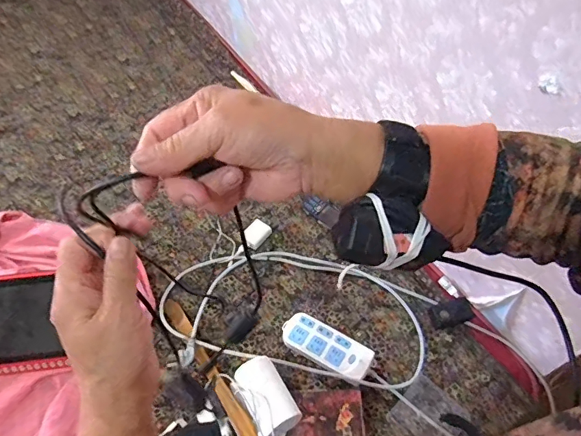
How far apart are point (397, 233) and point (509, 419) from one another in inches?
29.13

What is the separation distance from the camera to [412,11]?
0.773 meters

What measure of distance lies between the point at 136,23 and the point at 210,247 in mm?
857

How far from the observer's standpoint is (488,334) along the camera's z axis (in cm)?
95.4

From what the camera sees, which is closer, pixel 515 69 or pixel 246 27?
pixel 515 69

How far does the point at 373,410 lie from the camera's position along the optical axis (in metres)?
0.869

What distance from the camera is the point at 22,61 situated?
1436 millimetres

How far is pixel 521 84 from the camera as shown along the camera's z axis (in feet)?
2.144

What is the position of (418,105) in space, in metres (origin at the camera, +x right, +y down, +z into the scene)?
(0.234, -0.204, 0.859)

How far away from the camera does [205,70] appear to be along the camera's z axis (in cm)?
138.8

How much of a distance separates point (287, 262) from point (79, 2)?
1167 mm

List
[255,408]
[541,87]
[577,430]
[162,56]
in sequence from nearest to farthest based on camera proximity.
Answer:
[577,430] → [541,87] → [255,408] → [162,56]

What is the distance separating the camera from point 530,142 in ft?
1.014

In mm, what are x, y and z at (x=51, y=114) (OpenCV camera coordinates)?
(-653, -281, 1332)

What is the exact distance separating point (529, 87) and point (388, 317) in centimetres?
52.1

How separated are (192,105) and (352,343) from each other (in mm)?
721

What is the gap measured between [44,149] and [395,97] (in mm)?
913

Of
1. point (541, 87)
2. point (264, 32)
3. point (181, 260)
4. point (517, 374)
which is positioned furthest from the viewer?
point (264, 32)

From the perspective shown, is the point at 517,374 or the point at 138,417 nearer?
the point at 138,417

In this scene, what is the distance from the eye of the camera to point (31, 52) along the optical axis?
1457 mm

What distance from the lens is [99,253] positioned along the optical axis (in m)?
0.335

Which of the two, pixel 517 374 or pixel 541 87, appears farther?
pixel 517 374

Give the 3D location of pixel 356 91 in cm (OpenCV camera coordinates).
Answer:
(14.3, -26.9, 101.6)
